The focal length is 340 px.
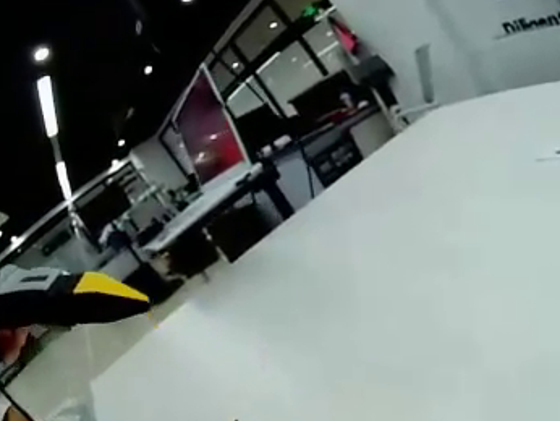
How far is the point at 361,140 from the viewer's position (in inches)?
84.29

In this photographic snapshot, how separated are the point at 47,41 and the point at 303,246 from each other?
264.9 centimetres

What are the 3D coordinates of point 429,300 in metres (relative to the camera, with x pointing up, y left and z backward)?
(-0.062, -0.117, -0.240)

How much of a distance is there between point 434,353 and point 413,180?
0.367m

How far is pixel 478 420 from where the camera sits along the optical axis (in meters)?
0.128

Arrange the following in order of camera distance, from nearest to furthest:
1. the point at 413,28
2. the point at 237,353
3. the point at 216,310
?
the point at 237,353, the point at 216,310, the point at 413,28

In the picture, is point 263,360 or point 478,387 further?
point 263,360

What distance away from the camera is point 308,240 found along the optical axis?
0.508 metres

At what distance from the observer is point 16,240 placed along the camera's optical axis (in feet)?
11.831

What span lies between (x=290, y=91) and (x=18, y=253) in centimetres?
402.4

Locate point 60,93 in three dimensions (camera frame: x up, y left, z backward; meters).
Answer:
(1.217, 1.911, -2.587)

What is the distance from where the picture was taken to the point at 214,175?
0.784 metres

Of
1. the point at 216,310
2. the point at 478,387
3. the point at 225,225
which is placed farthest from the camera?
the point at 225,225

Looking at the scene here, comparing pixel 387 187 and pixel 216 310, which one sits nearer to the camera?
pixel 216 310

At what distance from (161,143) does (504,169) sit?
4.581m

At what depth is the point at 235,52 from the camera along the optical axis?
3.923 meters

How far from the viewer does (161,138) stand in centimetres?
441.6

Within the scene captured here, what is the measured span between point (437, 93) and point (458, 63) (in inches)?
10.03

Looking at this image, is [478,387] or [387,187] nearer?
[478,387]

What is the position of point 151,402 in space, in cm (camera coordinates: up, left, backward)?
(-19.4, 13.1, -29.4)

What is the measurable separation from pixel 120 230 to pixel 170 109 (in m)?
1.966

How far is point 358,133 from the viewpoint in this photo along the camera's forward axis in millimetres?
2128

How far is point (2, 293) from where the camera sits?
0.547 feet
